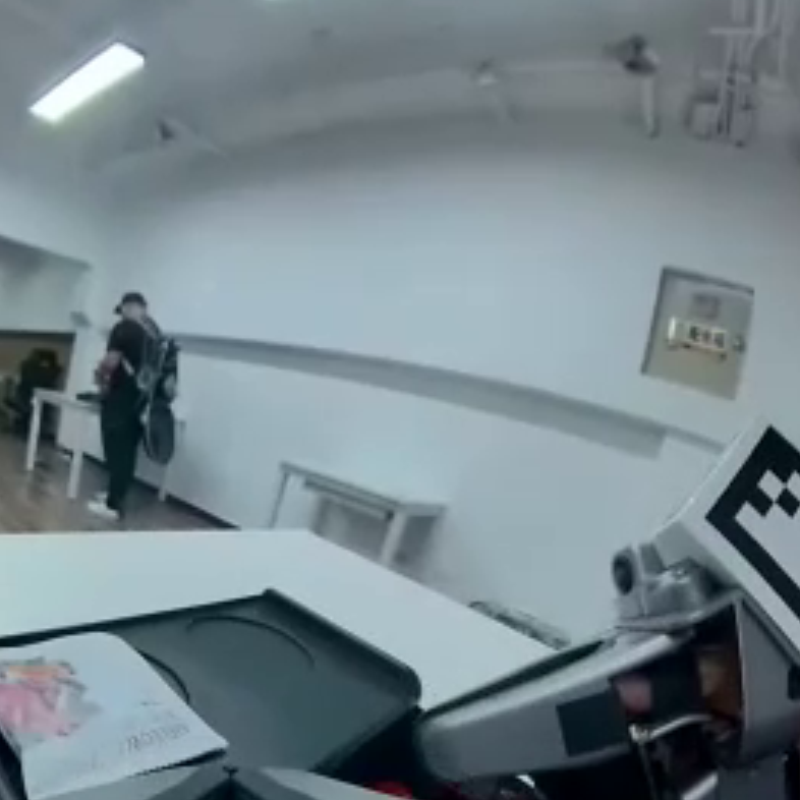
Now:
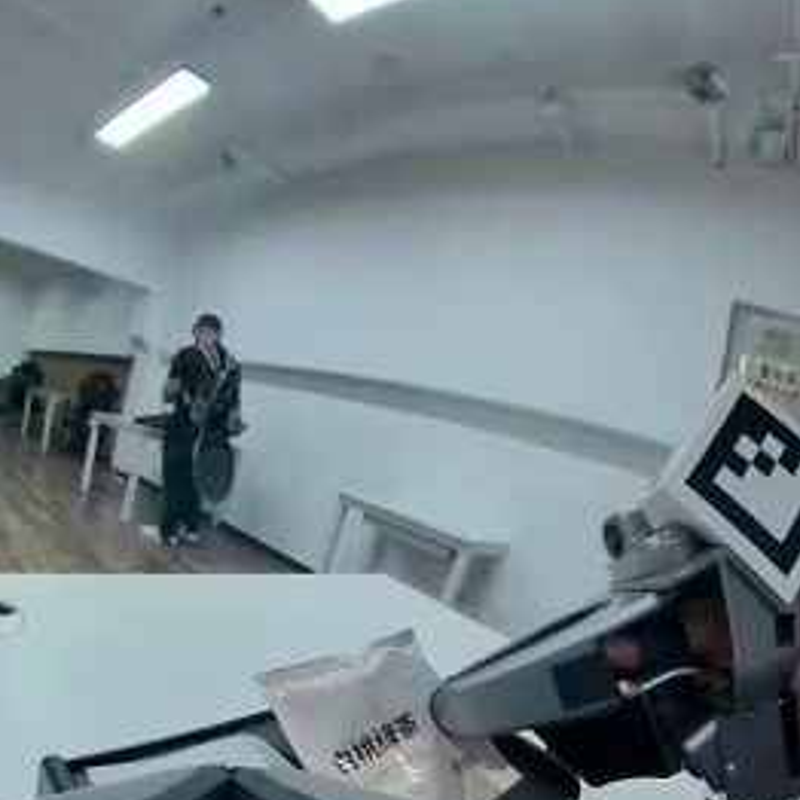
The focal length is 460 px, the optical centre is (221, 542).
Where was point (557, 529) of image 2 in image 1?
[496, 492]
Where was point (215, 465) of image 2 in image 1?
[157, 438]
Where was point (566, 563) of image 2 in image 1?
[500, 518]
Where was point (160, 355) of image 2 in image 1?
[100, 330]
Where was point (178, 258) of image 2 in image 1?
[117, 231]
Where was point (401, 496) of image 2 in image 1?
[341, 462]
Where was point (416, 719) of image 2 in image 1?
moved
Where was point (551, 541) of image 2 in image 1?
[490, 505]
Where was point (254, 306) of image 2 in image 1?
[193, 278]
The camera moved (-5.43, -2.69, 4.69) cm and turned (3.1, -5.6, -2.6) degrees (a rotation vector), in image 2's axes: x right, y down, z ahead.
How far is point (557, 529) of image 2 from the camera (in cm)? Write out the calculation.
In image 1: (496, 492)
Lens distortion: too large to triangulate
Depth by eye ≈ 202.8 cm
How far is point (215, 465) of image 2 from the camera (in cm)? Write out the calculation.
In image 1: (157, 438)
Lens distortion: small
Corrected for the turn = (157, 438) rotated by (-3.1, 5.6, 2.6) degrees = (207, 463)
Disparity in x = 207 - 215 = -8 px, too small to triangulate
Depth by eye ≈ 300.8 cm
